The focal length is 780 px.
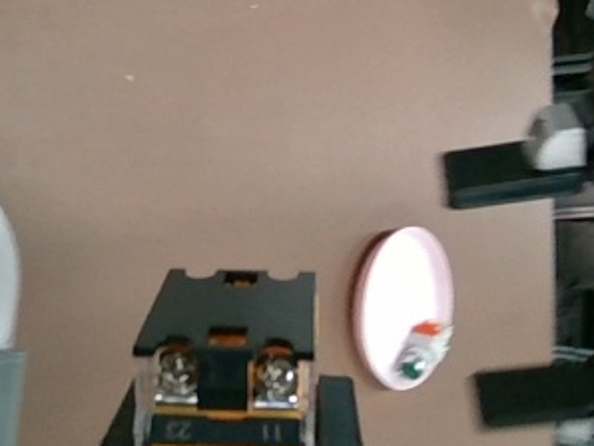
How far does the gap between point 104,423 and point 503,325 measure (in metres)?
0.670

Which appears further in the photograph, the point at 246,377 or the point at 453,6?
the point at 453,6

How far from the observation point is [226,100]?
68.0 cm

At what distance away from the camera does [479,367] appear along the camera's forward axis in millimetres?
1054

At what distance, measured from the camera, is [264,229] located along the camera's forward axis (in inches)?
28.51

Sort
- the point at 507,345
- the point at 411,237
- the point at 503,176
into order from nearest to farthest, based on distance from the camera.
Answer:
the point at 503,176, the point at 411,237, the point at 507,345

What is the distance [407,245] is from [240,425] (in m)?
0.766

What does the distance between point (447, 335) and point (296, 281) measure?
83.5 centimetres

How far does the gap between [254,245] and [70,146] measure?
8.33 inches

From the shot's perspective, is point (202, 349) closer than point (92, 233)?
Yes

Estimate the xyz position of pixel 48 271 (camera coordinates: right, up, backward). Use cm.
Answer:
(-17.7, -3.4, -55.2)

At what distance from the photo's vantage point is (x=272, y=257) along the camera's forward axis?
73.3cm

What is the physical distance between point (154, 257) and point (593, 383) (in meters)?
0.413

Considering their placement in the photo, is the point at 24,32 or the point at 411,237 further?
the point at 411,237

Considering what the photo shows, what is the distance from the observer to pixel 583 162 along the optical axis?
24.1cm

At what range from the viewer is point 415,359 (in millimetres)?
893

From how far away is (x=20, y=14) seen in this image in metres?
0.526

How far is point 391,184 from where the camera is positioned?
2.887ft

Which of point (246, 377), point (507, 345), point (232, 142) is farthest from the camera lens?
point (507, 345)

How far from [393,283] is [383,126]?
0.576 ft

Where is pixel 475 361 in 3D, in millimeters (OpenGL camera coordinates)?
(236, -182, -1043)

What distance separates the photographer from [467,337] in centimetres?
102.3

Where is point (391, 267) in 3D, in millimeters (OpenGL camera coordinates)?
(103, -48, -857)
